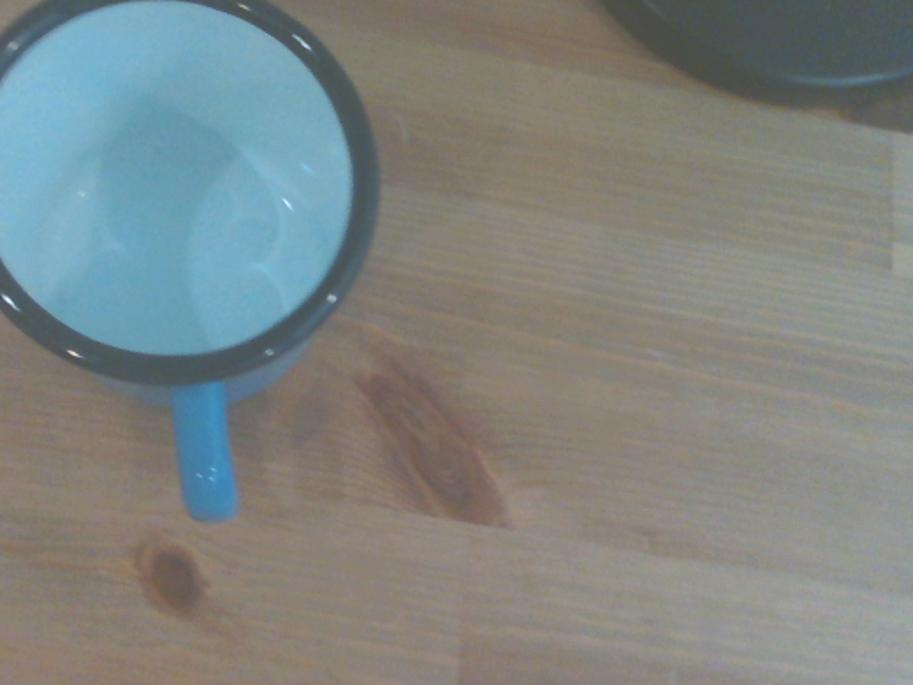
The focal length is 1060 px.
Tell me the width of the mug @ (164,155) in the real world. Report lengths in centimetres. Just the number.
8.9
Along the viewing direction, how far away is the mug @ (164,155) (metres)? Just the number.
0.309
